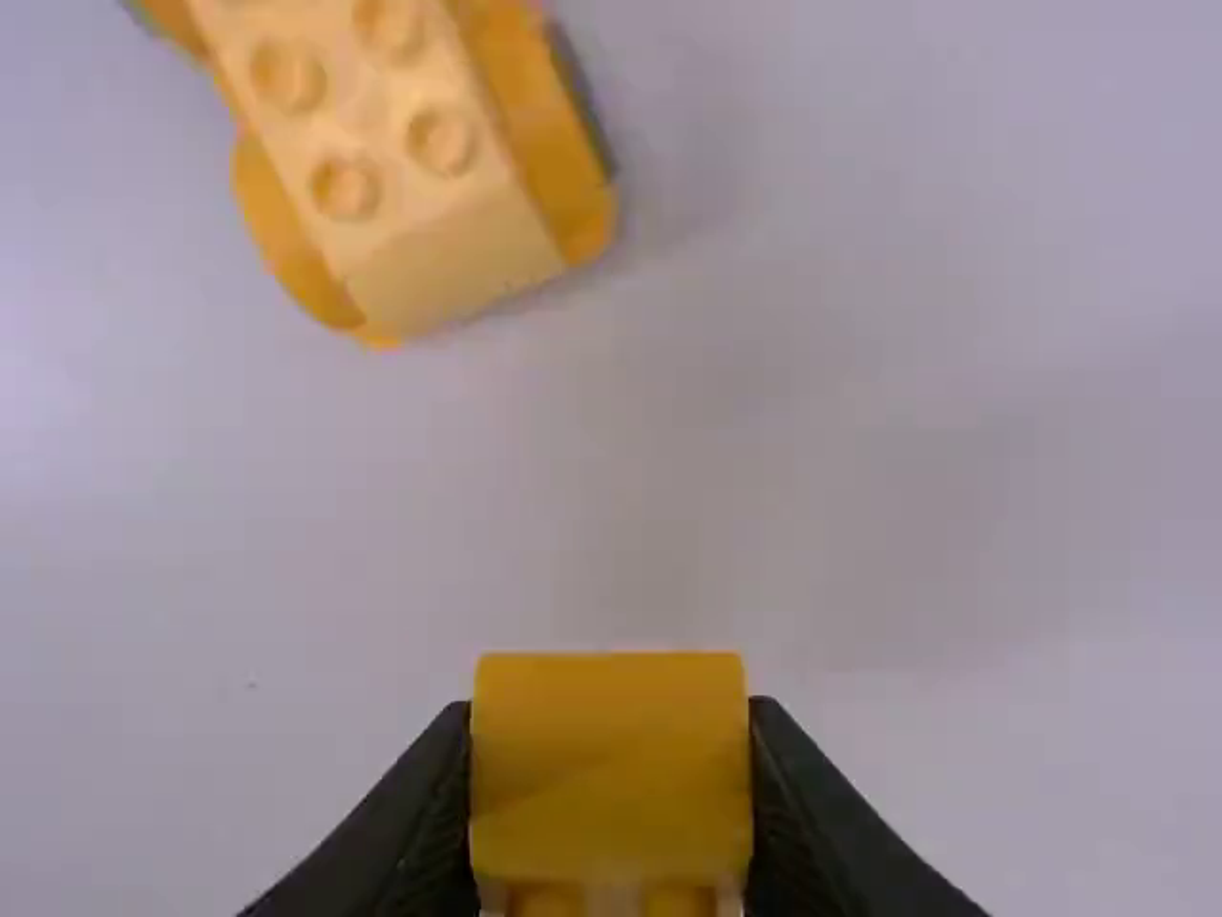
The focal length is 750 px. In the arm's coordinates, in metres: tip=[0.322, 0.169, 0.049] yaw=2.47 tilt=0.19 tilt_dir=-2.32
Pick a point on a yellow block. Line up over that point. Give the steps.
Yellow block: at (611, 791)
Spot straight below the gripper: (618, 741)
Offset right in the image ≈ 0.000 m
Offset up in the image ≈ 0.002 m
Image right, in the arm's axes = (cos(yaw), sin(yaw)) = (cos(2.47), sin(2.47)) = (-0.783, 0.622)
Image up, in the arm's axes = (-sin(yaw), cos(yaw)) = (-0.622, -0.783)
Move = offset right × image right + offset up × image up = 0.000 × (-0.783, 0.622) + 0.002 × (-0.622, -0.783) = (-0.001, -0.002) m
New position = tip + move = (0.322, 0.169) + (-0.001, -0.002) = (0.321, 0.167) m
Distance to move = √((-0.001)² + (-0.002)²) = 0.002 m
Already lined up (within 0.02 m)? 0.002 < 0.02, so yes
